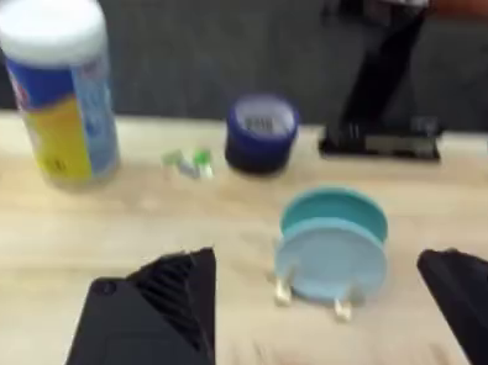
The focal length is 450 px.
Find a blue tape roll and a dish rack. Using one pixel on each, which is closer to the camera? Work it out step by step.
Blue tape roll: at (260, 132), depth ≈ 58.4 cm
Dish rack: at (313, 292), depth ≈ 50.7 cm
Compare the depths: 50.7 < 58.4
Answer: dish rack
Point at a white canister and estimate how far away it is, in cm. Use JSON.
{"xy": [57, 84], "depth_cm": 46.3}
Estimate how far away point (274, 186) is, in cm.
62.4
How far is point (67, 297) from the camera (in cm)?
49.3
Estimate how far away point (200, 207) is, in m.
0.590
